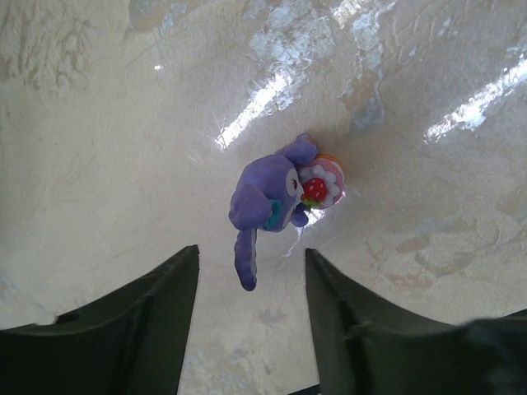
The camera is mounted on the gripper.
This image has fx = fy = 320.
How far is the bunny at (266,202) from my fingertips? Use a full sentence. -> Distance from the claw tips to the bunny at (266,202) is estimated at 0.047 m.
